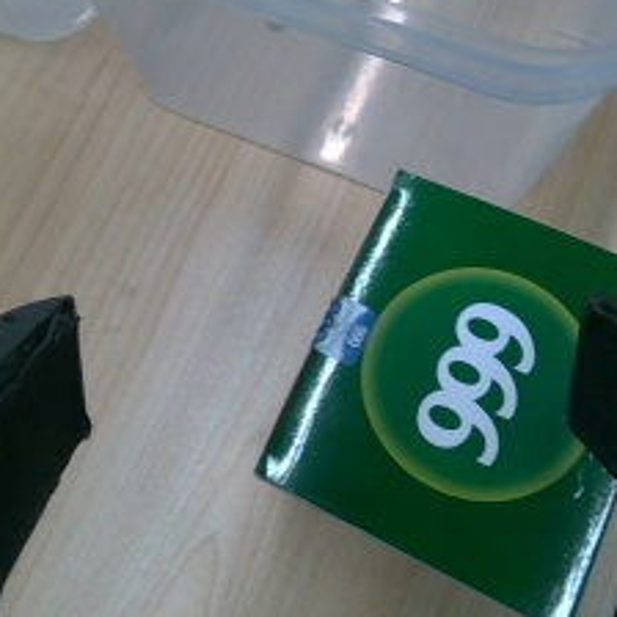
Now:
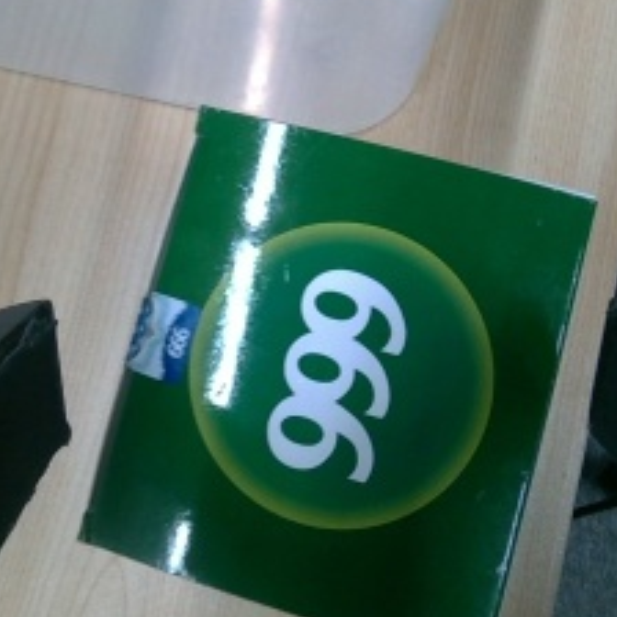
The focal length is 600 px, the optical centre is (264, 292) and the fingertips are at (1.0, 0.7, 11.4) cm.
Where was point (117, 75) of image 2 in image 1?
[286, 138]
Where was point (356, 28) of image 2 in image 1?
[503, 135]
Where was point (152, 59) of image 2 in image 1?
[317, 129]
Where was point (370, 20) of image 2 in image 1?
[509, 132]
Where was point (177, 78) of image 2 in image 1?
[335, 149]
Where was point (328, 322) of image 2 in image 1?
[475, 341]
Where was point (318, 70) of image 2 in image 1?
[453, 164]
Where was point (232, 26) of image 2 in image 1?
[390, 113]
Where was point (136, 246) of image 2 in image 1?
[278, 275]
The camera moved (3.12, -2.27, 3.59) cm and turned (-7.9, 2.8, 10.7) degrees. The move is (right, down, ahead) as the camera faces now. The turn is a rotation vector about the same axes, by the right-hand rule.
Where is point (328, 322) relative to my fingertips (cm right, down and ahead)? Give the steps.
Same point in image 1: (475, 341)
Lens distortion: small
Corrected for the turn = (475, 341) rotated by (7.9, -2.8, -10.7) degrees = (441, 222)
Parallax in x = 441 − 328 = 113 px
Pixels from centre = 441 − 264 = 177 px
Depth = (focal length × move right − pixels from centre × move ahead) ÷ parallax = (600 × 3.12 − 177 × 3.59) ÷ 113 = (1872 − 635.43) ÷ 113 = 1236.57 ÷ 113 = 10.9 cm
Right of the camera = (x − centre x) × depth ÷ focal length = (328 − 264) × 10.9 ÷ 600 = 1.2 cm
Down from the camera = (y − centre y) × depth ÷ focal length = (322 − 292) × 10.9 ÷ 600 = 0.5 cm
Offset = (right, down, depth) − fingertips = (1.2, 0.5, 10.9) − (1.0, 0.7, 11.4) = (0.2, -0.2, -0.5) cm
Between the fingers? yes
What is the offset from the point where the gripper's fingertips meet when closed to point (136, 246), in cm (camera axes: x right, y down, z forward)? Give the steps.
Same point in image 1: (278, 275)
Lens distortion: small
Corrected for the turn = (278, 275) rotated by (7.9, -2.8, -10.7) degrees = (238, 192)
Parallax in x = 238 − 136 = 102 px
Pixels from centre = 238 − 264 = -26 px
Depth = (focal length × move right − pixels from centre × move ahead) ÷ parallax = (600 × 3.12 − (-26) × 3.59) ÷ 102 = (1872 − (-93.34)) ÷ 102 = 1965.34 ÷ 102 = 19.3 cm
Right of the camera = (x − centre x) × depth ÷ focal length = (136 − 264) × 19.3 ÷ 600 = -4.1 cm
Down from the camera = (y − centre y) × depth ÷ focal length = (246 − 292) × 19.3 ÷ 600 = -1.5 cm
Offset = (right, down, depth) − fingertips = (-4.1, -1.5, 19.3) − (1.0, 0.7, 11.4) = (-5.1, -2.2, 7.9) cm
Between the fingers? no
